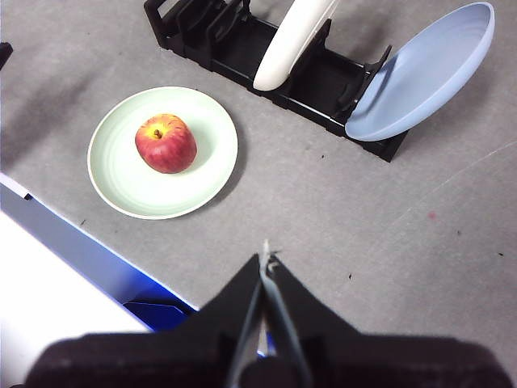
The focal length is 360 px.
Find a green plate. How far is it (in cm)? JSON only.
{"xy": [130, 183], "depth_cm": 48.8}
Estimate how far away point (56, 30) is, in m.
0.600
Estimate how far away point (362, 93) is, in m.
0.484
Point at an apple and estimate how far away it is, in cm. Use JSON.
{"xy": [166, 143], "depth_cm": 44.0}
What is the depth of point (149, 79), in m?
0.559
